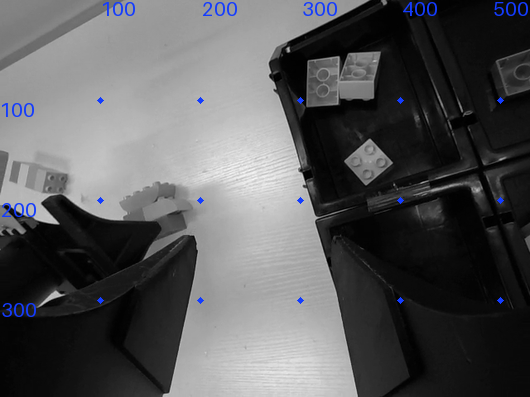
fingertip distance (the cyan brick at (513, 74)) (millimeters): 258
